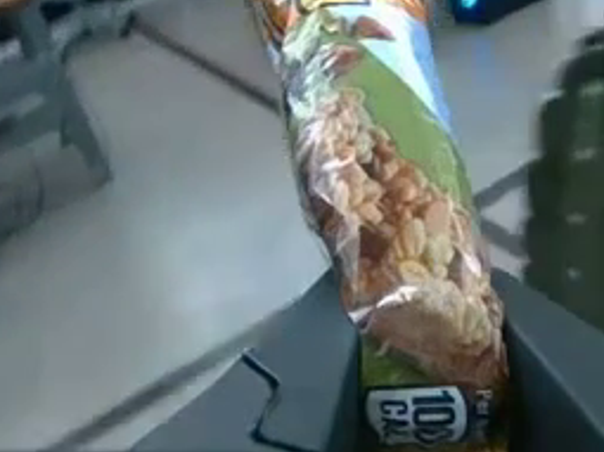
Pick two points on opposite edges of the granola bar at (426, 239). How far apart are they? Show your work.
Actual span ≈ 1.9 cm
Endpoints: (331, 259), (479, 228)
Span in pixels = √((479 - 331)² + (259 - 228)²) = 151 px
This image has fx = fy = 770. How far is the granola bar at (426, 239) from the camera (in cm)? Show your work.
Distance = focal length · actual span / span in pixels = 770 · 1.9 / 151 = 9.7 cm
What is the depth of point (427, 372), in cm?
8.7
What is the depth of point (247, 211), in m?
2.615
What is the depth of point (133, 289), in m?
2.325
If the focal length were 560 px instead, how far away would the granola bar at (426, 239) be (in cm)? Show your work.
Distance = focal length · actual span / span in pixels = 560 · 1.9 / 151 = 7.0 cm
